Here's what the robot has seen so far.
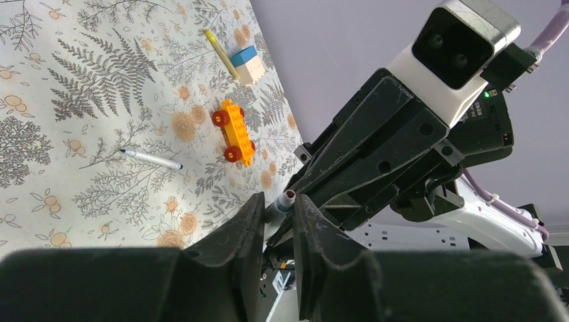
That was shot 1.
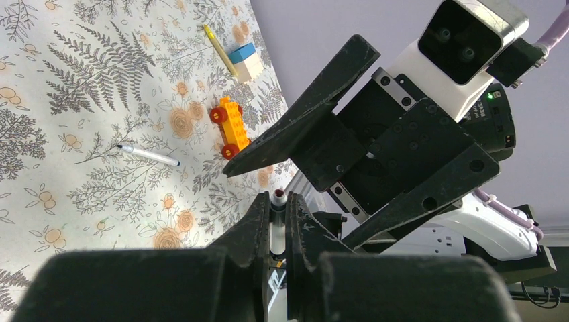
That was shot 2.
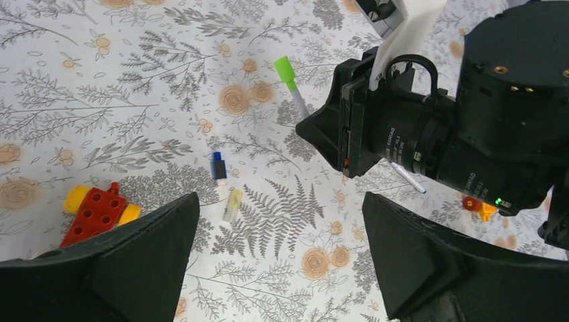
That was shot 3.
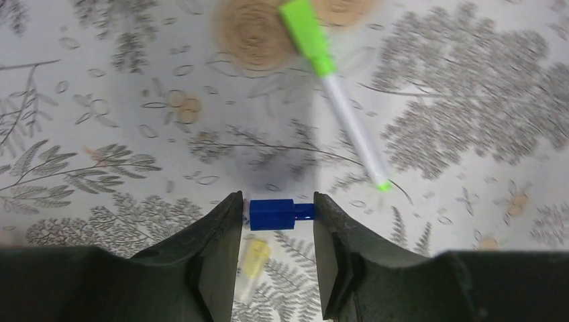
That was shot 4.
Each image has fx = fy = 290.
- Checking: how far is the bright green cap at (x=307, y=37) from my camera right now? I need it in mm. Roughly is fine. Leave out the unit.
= 123
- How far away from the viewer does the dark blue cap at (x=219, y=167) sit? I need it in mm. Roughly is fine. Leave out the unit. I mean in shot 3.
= 337
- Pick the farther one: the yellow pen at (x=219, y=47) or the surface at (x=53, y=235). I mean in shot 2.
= yellow pen at (x=219, y=47)
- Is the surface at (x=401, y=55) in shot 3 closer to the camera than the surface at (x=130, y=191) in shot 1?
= yes
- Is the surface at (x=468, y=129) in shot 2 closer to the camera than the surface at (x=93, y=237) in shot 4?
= no
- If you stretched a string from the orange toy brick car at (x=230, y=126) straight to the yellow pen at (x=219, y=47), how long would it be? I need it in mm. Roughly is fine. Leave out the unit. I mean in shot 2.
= 157
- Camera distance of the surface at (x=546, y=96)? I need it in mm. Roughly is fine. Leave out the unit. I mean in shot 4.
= 156
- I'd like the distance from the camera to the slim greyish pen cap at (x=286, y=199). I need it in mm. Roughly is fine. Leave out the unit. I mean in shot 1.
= 128
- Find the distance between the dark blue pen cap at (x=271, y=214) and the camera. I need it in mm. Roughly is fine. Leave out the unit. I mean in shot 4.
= 140
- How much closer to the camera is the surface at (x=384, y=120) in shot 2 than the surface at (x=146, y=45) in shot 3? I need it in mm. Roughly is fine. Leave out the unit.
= 131
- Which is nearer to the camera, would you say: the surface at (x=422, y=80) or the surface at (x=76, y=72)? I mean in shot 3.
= surface at (x=76, y=72)
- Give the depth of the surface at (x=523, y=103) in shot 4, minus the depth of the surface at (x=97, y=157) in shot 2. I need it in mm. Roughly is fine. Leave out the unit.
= -153
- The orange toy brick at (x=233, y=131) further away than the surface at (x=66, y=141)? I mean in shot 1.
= yes
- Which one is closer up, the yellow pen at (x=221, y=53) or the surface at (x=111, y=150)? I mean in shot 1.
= surface at (x=111, y=150)
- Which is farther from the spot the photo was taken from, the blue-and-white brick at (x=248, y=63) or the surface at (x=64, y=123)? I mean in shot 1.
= blue-and-white brick at (x=248, y=63)
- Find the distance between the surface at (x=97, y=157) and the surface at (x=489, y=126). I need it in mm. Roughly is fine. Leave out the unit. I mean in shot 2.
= 375
